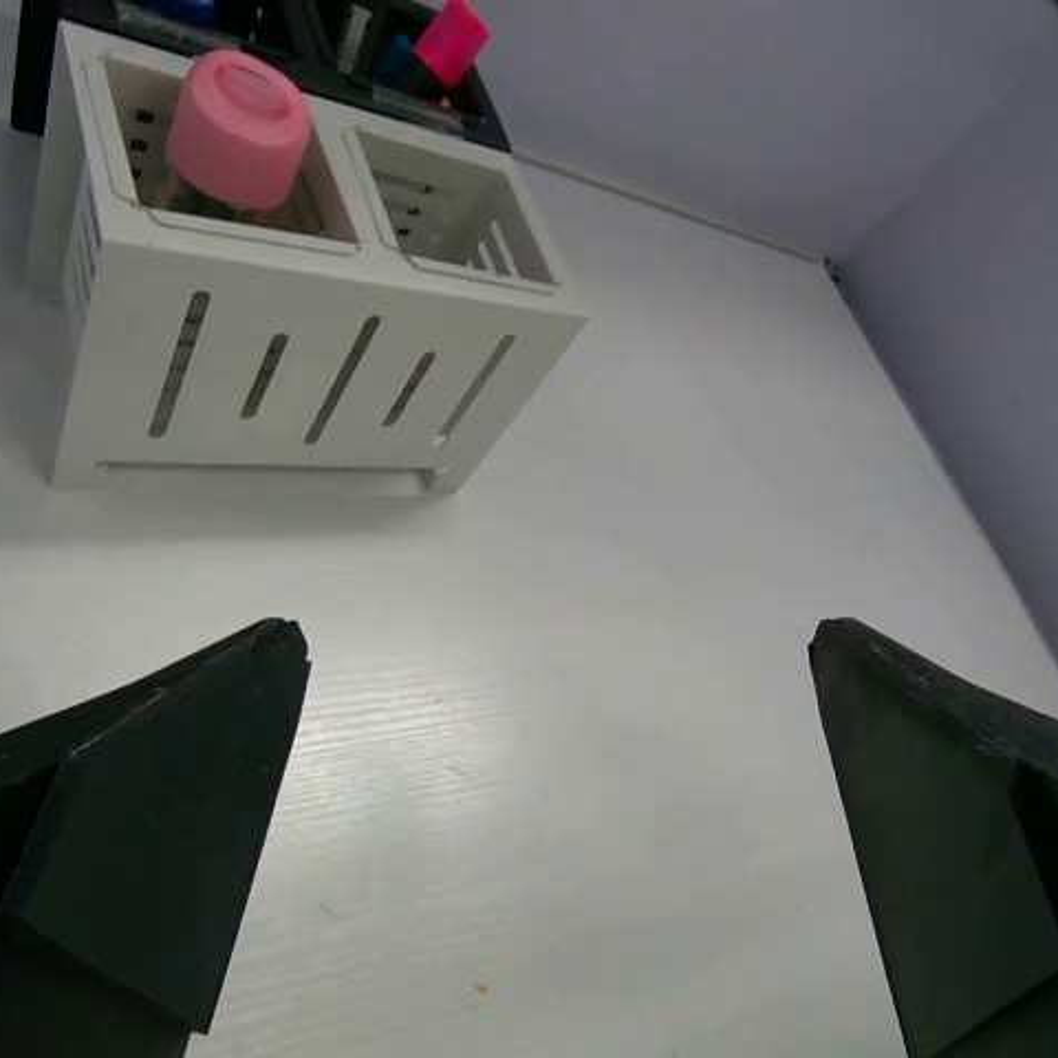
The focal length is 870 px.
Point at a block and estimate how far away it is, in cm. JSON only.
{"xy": [298, 375], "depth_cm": 33.2}
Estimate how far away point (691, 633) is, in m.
0.493
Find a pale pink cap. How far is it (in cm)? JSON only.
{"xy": [239, 128], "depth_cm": 28.0}
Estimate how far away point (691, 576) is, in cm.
52.0
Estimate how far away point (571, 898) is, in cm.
36.4
